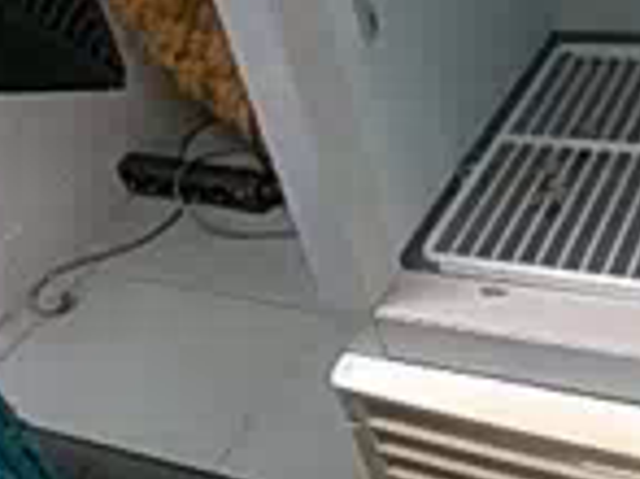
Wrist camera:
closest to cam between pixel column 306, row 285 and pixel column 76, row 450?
Pixel column 76, row 450.

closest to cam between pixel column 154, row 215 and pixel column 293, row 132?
Pixel column 293, row 132.

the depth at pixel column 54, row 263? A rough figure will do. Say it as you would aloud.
One hundred forty-four centimetres.

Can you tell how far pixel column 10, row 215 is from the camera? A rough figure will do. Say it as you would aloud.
One hundred thirty-seven centimetres.

